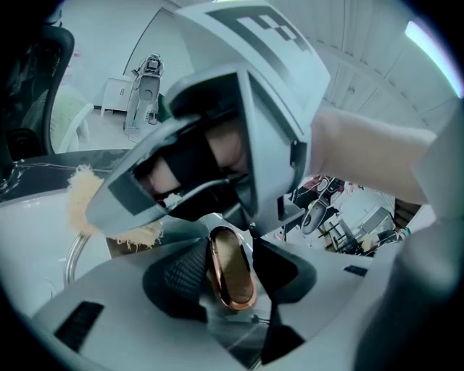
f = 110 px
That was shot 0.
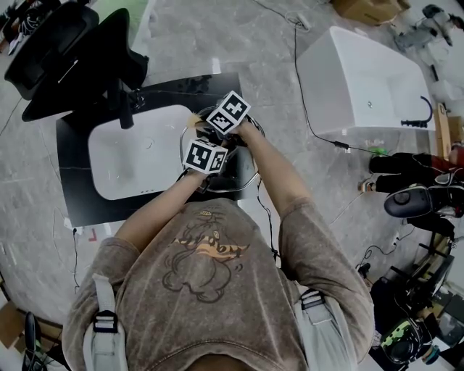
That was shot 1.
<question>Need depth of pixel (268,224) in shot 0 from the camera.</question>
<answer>102 millimeters</answer>
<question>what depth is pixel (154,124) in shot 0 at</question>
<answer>2076 millimeters</answer>
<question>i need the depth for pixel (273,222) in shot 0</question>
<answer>103 millimeters</answer>
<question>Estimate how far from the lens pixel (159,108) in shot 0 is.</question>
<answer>2112 millimeters</answer>
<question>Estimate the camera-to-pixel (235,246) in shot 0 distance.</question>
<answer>77 millimeters</answer>
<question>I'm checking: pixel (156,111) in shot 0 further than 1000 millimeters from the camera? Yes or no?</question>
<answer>yes</answer>
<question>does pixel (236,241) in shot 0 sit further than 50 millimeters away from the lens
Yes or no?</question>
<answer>yes</answer>
